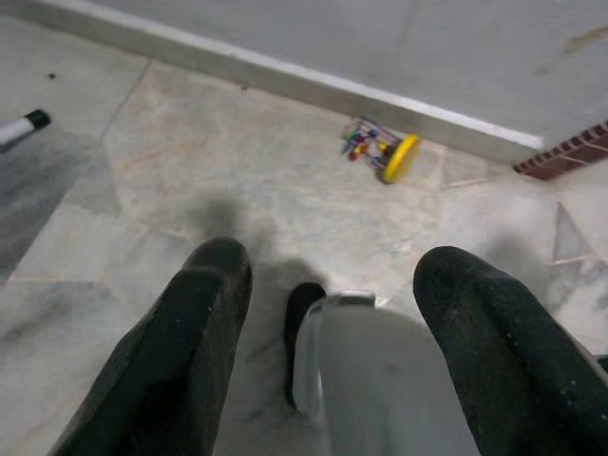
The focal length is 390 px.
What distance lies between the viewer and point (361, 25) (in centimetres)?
48.8

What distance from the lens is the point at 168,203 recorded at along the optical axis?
67.5 centimetres

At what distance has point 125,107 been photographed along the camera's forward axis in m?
0.699

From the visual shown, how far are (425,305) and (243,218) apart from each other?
59.0 cm

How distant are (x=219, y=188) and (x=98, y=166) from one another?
0.218 meters

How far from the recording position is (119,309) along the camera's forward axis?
0.647 metres

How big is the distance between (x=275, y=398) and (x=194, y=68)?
592 millimetres

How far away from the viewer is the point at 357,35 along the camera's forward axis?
0.508m

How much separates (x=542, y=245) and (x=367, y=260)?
314 millimetres

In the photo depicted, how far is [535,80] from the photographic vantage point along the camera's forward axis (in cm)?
48.6

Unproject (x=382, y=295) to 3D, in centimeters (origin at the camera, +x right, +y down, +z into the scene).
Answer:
(13.0, 11.7, 65.9)

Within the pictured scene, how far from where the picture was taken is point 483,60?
48.2cm

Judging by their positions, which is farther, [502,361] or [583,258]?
[583,258]

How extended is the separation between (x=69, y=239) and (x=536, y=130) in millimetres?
779

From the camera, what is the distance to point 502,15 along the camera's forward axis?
410 mm

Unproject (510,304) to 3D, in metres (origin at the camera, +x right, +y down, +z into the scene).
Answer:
(0.036, 0.014, 0.068)

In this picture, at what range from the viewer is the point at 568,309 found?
2.195ft

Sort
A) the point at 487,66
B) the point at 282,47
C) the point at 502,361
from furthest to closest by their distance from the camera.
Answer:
the point at 282,47 > the point at 487,66 > the point at 502,361

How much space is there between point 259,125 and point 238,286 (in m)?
0.641

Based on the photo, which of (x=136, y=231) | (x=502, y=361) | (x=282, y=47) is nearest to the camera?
(x=502, y=361)

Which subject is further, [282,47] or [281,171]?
[281,171]

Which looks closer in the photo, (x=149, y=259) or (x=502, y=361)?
(x=502, y=361)

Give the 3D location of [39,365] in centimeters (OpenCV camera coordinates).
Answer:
(-43.4, 22.6, 63.3)
